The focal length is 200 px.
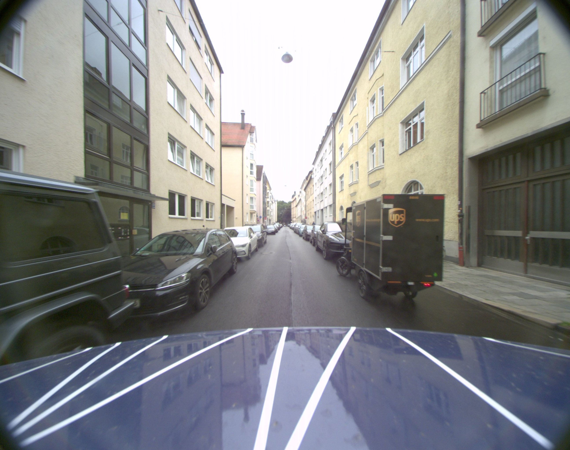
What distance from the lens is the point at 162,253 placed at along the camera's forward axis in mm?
5091

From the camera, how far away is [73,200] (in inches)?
208

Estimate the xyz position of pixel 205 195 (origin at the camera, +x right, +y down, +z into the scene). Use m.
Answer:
(-5.65, -2.21, 14.03)

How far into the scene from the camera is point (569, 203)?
179 inches

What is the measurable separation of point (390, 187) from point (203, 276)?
1096cm

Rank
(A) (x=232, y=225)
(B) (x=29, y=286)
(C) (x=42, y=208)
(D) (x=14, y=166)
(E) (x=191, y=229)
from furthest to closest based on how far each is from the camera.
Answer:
(A) (x=232, y=225)
(E) (x=191, y=229)
(D) (x=14, y=166)
(C) (x=42, y=208)
(B) (x=29, y=286)

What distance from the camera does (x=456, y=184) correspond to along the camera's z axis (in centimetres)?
691

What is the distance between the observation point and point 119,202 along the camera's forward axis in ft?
22.3

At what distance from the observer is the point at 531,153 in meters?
5.13

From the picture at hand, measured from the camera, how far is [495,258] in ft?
20.1

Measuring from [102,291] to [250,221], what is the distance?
3001 cm

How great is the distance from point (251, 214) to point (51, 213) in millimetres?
31383

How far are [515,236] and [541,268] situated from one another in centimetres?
94

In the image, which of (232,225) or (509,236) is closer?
(509,236)

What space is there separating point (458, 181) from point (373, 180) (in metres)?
6.65

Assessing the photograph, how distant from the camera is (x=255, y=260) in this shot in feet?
30.0

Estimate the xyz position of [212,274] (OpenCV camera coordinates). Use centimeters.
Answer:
(-159, 101, 432)

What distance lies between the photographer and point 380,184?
12.5 m

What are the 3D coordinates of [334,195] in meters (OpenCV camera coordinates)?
(5.82, -3.86, 24.24)

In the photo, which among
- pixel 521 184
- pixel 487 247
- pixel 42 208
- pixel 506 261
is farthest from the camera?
pixel 487 247

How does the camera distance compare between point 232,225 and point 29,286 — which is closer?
point 29,286

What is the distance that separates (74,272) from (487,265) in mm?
9401

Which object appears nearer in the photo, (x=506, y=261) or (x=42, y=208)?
(x=42, y=208)
